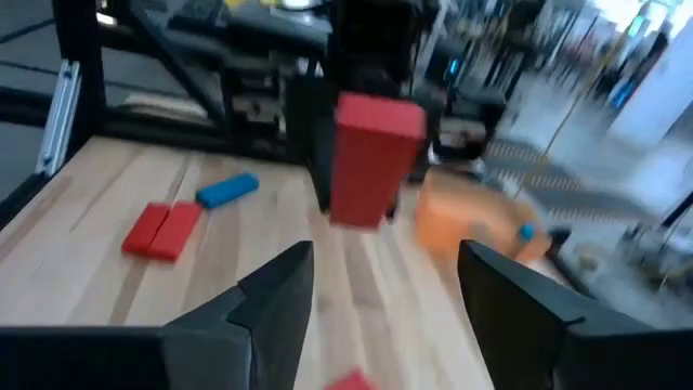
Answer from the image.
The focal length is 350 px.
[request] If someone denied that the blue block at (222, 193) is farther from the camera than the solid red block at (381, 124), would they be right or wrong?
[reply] Wrong
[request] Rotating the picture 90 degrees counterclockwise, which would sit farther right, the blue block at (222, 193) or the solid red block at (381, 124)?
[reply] The blue block
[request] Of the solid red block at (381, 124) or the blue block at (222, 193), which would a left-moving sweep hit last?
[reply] The blue block
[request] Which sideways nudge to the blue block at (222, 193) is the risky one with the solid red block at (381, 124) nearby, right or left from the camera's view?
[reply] Right
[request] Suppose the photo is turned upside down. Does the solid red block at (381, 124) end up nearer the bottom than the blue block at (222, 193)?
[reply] Yes
